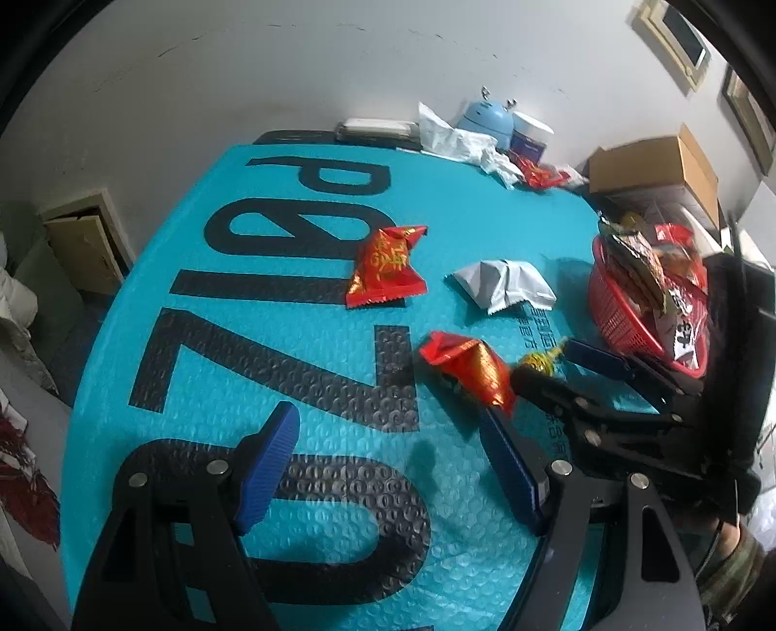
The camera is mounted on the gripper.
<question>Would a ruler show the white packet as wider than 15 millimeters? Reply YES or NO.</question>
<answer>YES</answer>
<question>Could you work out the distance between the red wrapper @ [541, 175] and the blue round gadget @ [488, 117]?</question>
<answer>119 millimeters</answer>
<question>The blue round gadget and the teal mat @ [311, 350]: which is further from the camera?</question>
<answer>The blue round gadget</answer>
